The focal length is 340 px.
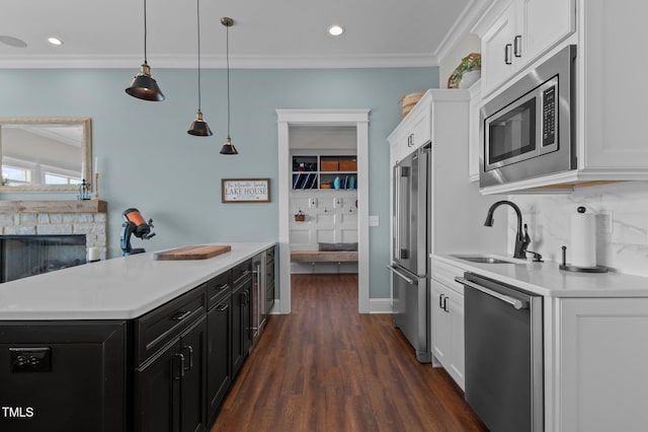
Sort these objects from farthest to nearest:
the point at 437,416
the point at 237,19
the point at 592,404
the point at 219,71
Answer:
the point at 219,71
the point at 237,19
the point at 437,416
the point at 592,404

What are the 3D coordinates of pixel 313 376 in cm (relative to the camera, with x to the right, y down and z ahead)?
(-7, 113, 238)

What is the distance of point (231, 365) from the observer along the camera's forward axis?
6.82 feet

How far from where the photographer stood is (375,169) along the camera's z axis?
3.94 m

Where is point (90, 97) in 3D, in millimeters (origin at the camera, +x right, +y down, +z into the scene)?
(-2705, -1367, 3924)

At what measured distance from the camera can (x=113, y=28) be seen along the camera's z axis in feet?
10.8

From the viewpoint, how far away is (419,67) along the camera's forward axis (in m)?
3.94

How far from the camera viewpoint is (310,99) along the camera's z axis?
3949 millimetres

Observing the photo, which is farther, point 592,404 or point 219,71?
point 219,71

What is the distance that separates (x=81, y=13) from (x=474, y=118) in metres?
3.52

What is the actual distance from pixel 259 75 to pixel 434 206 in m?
2.65

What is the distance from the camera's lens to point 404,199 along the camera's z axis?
3016mm

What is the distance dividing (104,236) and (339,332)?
2.89 m

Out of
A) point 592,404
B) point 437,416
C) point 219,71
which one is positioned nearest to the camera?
point 592,404

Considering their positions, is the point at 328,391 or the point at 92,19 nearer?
the point at 328,391

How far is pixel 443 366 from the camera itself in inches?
91.0

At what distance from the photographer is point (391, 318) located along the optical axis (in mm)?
3707

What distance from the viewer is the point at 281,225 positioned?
3941 mm

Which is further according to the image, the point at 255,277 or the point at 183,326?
the point at 255,277

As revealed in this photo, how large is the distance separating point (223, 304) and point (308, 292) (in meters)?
3.28

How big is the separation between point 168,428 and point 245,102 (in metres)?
3.45

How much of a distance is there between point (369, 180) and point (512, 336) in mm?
2682

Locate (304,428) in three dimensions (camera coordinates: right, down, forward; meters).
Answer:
(-0.10, 1.13, 1.80)
